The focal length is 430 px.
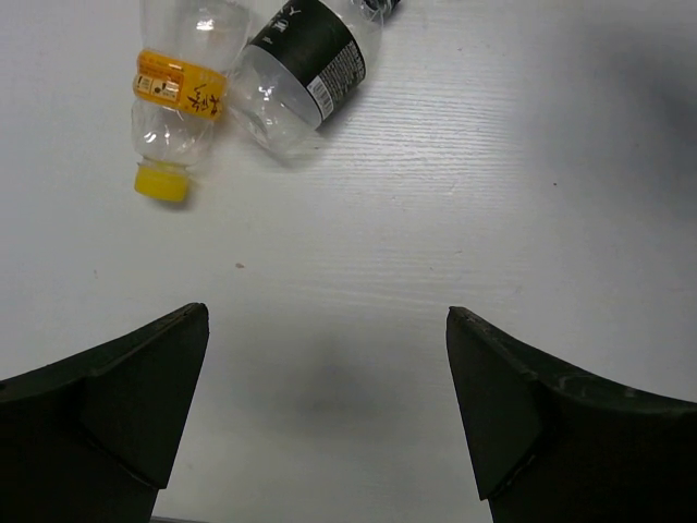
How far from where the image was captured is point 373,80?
0.293 meters

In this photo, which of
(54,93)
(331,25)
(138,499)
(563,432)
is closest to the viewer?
(563,432)

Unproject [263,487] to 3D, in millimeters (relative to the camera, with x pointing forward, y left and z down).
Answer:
(329, 60, 172)

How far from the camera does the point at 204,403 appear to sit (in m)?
0.327

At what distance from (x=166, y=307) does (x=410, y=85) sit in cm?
23.9

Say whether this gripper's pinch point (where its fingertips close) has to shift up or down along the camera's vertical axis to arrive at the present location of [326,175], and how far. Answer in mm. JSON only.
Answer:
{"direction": "up", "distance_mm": 80}

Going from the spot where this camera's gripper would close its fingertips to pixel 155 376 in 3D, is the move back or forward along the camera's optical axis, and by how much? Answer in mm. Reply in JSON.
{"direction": "back", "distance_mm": 41}

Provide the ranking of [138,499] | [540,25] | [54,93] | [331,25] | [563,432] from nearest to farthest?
[563,432]
[138,499]
[331,25]
[540,25]
[54,93]

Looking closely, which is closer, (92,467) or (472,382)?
(92,467)

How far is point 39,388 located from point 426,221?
0.257 metres

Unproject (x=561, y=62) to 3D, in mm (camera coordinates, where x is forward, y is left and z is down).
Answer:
(281, -147, -135)

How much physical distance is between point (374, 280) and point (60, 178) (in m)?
0.248

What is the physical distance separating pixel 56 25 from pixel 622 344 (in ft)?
1.527

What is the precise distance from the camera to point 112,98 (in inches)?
12.23

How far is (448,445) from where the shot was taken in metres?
0.312

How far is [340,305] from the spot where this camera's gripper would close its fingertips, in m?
0.161

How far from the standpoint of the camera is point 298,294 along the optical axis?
0.312 metres

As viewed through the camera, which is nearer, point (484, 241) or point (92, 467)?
point (92, 467)

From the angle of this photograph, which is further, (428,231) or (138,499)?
(428,231)

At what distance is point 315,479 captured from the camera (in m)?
0.325

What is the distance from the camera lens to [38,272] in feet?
1.080

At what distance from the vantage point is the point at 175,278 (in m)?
0.319

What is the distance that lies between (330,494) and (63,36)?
39.4cm

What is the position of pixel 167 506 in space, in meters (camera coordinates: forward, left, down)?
(0.338, 0.138, 0.192)

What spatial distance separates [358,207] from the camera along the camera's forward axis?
302mm

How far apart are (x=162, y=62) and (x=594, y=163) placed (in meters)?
0.282

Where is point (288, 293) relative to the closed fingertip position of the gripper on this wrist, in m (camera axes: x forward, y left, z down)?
(0.163, 0.033, 0.004)
